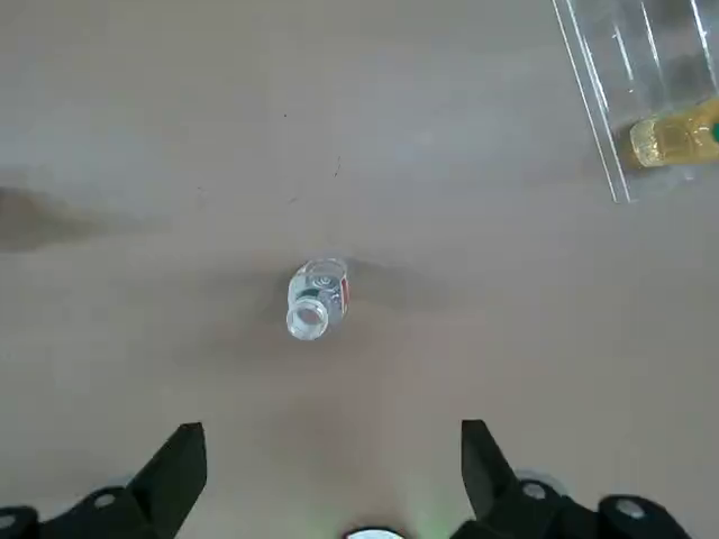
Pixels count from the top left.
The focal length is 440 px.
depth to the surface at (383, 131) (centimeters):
57.7
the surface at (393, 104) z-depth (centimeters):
57.0
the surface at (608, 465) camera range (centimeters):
65.7
